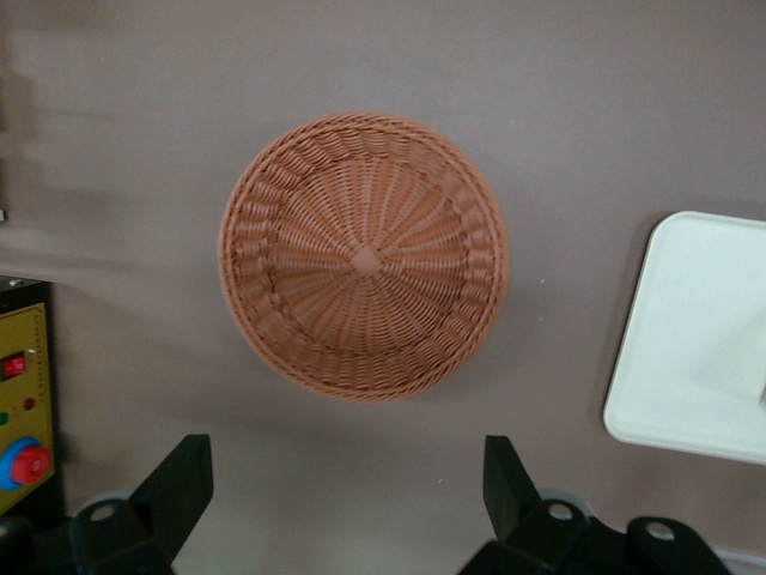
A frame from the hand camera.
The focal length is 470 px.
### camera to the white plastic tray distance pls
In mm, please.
523 mm.

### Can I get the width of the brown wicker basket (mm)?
289 mm.

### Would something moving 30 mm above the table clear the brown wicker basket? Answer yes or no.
No.

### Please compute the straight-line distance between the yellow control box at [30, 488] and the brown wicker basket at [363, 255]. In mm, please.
483 mm.

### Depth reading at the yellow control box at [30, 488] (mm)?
548 mm.

